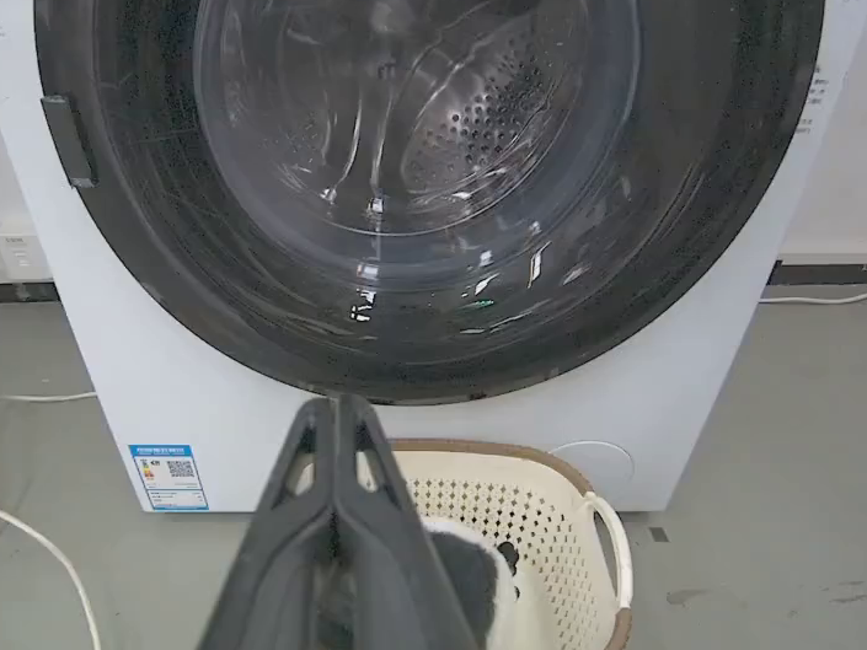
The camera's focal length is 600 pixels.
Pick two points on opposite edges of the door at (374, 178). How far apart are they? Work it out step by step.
Actual size: about 47.7 cm
Edge pixels: (69, 178), (772, 178)
Apparent size = 772 - 69 = 703 px
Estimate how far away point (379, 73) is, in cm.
44.2
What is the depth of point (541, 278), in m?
0.463
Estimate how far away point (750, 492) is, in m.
0.736
